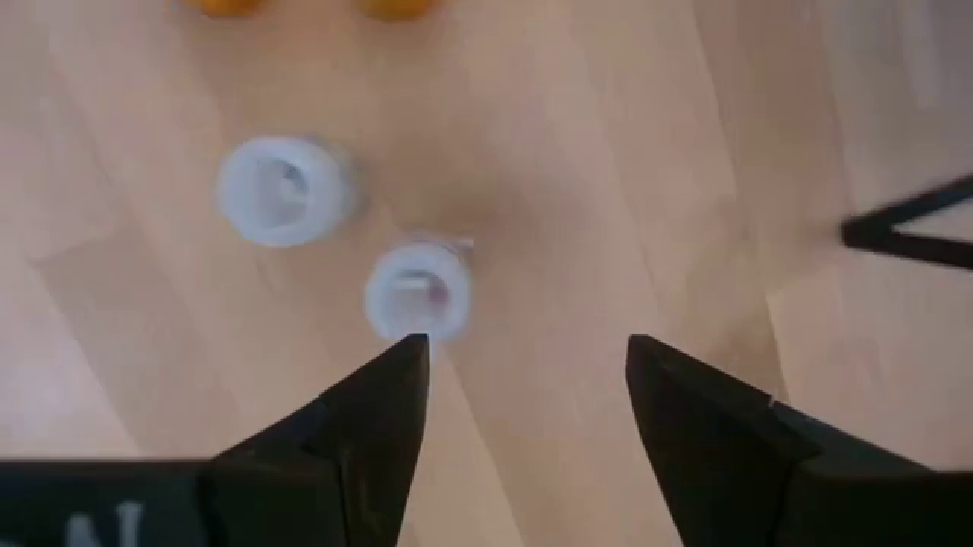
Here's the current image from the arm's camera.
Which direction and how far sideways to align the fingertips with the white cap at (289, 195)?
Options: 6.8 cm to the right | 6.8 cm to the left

6.8 cm to the left

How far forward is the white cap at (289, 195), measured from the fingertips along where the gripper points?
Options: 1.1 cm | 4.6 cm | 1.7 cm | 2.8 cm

4.6 cm

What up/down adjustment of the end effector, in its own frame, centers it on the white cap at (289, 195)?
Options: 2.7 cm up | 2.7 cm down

2.7 cm up

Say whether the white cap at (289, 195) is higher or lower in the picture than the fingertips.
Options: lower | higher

higher

